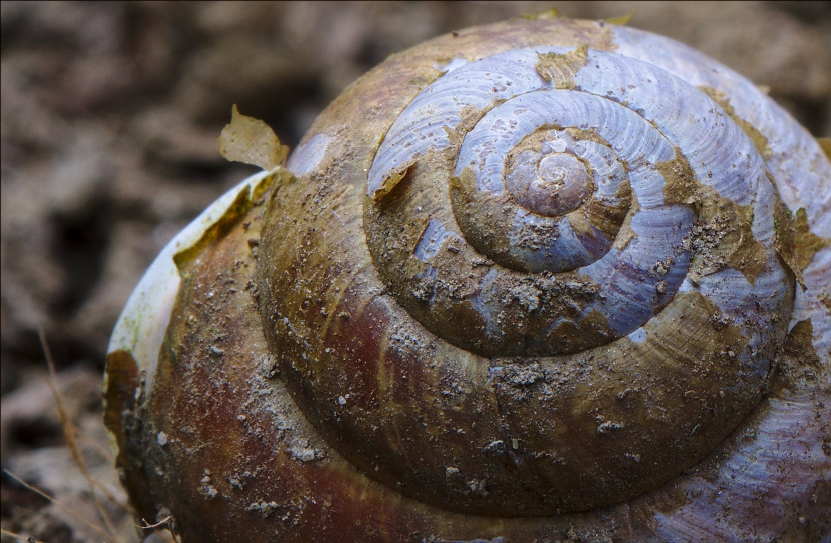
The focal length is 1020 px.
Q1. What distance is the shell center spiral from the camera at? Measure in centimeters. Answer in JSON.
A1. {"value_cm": 4.2}

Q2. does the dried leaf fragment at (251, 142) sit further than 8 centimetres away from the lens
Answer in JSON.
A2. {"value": false}

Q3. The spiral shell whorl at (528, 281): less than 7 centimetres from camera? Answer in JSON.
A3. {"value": true}

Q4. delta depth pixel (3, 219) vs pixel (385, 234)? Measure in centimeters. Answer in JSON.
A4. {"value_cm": 2.9}

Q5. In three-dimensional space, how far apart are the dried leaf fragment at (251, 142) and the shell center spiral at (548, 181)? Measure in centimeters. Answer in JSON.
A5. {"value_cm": 1.7}

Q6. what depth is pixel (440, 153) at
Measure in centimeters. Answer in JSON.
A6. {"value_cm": 4.4}

